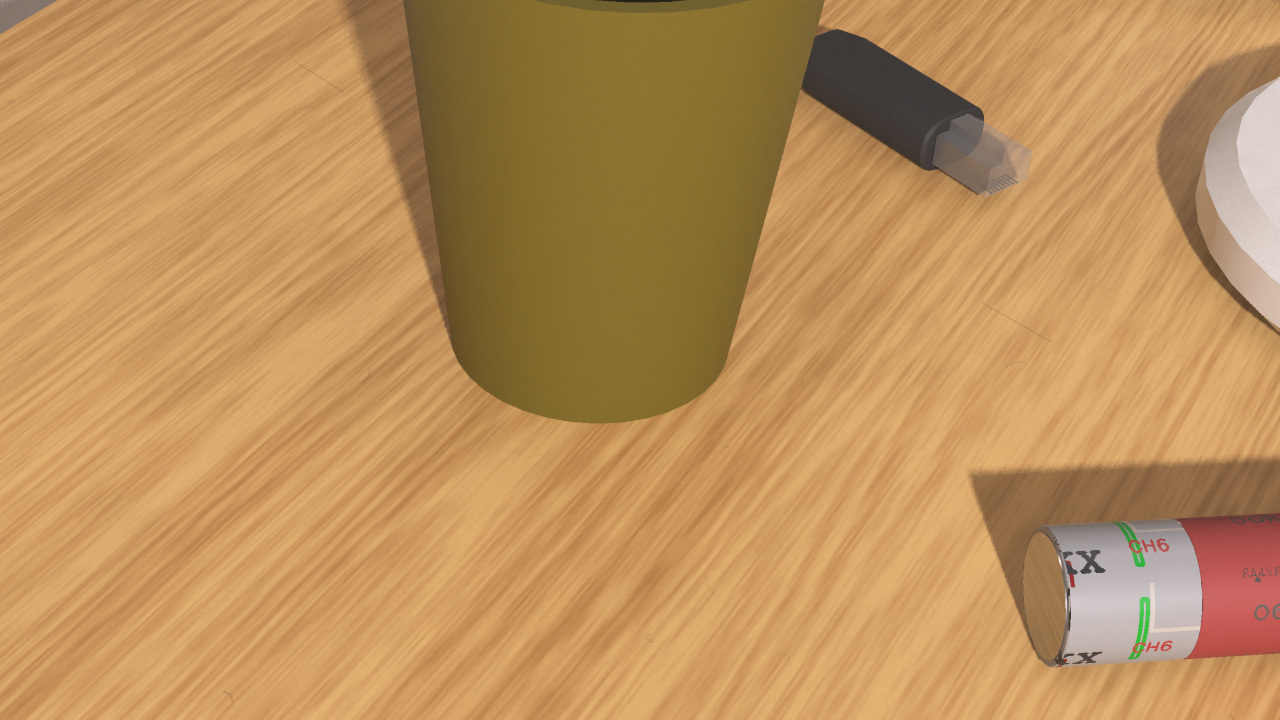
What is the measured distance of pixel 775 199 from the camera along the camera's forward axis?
17.11 inches

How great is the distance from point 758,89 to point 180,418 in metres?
0.111

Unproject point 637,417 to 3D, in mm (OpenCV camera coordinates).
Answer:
(0, 10, 378)

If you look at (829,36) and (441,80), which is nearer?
(441,80)

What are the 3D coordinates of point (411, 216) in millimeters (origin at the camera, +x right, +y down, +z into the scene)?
(-43, -27, 422)

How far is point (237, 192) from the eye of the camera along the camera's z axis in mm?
425

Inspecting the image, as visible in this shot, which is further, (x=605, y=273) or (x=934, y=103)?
(x=934, y=103)

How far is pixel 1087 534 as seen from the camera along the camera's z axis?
1.084 ft

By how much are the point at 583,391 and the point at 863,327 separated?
0.060 m

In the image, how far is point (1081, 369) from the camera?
397 millimetres

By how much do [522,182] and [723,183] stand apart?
31 millimetres

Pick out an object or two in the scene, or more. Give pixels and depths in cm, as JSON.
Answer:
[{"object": "plug", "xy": [912, 113], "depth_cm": 44.2}]

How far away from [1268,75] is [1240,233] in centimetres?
8.9

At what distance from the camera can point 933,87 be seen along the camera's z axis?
44.9 centimetres

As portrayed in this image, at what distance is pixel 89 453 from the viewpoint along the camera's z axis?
363 mm

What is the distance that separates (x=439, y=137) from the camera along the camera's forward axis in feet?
1.154

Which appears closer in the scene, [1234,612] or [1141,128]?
[1234,612]

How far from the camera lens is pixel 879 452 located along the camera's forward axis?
37.6cm
